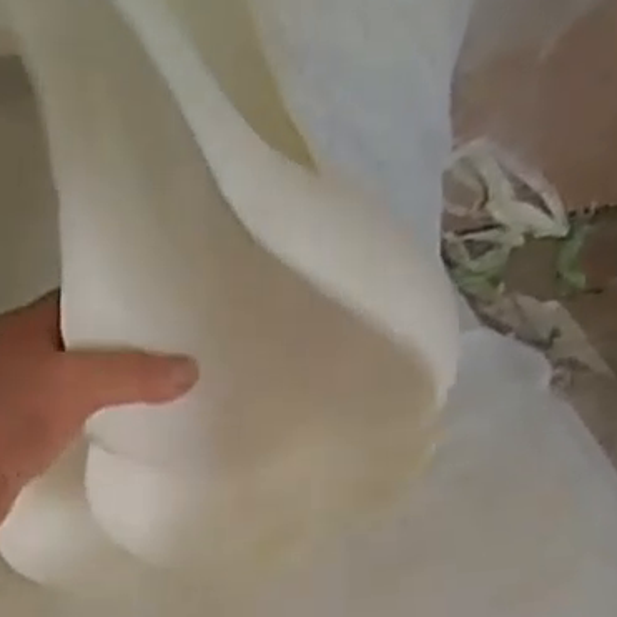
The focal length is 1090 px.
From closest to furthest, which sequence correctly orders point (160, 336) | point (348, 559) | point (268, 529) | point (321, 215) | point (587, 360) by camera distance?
point (321, 215), point (160, 336), point (268, 529), point (348, 559), point (587, 360)

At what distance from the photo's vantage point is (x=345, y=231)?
15.51 inches

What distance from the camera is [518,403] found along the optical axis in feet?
2.145

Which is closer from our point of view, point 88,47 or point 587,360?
point 88,47

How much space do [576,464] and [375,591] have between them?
141 mm

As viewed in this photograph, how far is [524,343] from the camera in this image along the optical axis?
67.9 centimetres

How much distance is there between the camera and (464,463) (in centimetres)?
63.4

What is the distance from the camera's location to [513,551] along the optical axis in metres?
0.601

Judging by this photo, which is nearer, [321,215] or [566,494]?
[321,215]

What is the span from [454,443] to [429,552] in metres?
0.071

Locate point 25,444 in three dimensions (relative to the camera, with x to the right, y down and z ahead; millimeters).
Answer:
(-107, 52, 409)

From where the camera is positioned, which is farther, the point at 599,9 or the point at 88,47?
the point at 599,9

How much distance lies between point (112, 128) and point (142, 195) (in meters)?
0.028

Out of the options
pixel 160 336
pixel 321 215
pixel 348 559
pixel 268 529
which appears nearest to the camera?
pixel 321 215

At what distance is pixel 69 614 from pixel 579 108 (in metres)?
0.427

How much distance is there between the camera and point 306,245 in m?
0.366

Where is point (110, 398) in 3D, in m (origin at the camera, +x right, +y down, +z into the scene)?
(-0.079, 0.036, 0.428)

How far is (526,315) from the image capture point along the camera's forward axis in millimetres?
700

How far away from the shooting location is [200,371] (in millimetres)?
452

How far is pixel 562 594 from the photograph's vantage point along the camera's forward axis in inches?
23.06

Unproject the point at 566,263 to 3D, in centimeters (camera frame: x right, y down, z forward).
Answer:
(17.0, -3.0, 72.5)

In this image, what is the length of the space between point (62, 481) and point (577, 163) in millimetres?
393

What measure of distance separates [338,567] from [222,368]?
19.0cm
